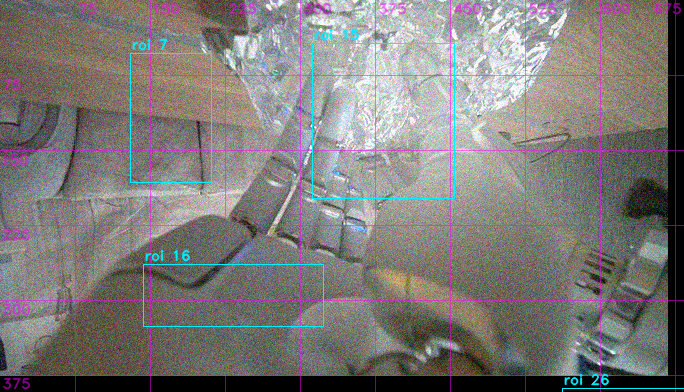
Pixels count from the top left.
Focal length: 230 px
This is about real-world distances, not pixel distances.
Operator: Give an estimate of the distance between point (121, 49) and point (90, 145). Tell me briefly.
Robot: Approximately 27.4 cm.
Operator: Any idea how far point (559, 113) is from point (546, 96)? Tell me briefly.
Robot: It's about 9.5 cm.
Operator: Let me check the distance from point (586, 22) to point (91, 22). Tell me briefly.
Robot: Somewhere around 32.2 cm.
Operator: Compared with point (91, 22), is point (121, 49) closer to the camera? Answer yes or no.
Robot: No.
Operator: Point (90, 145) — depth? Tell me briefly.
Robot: Maybe 35.9 cm.
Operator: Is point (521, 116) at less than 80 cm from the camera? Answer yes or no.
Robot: Yes.
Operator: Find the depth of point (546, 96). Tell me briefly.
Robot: Around 26.5 cm.
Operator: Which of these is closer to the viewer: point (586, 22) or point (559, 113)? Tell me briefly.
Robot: That would be point (586, 22).
